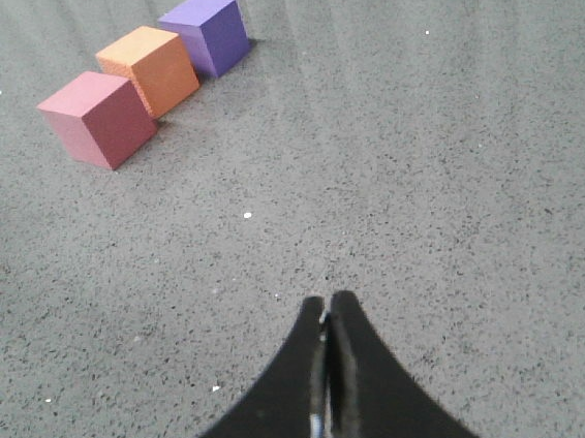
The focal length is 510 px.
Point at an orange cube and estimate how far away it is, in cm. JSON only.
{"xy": [150, 56], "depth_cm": 48.0}
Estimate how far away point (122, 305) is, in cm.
34.6
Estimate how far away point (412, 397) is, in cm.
7.4
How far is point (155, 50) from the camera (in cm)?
48.3
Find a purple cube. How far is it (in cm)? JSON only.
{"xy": [208, 22], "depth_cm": 51.4}
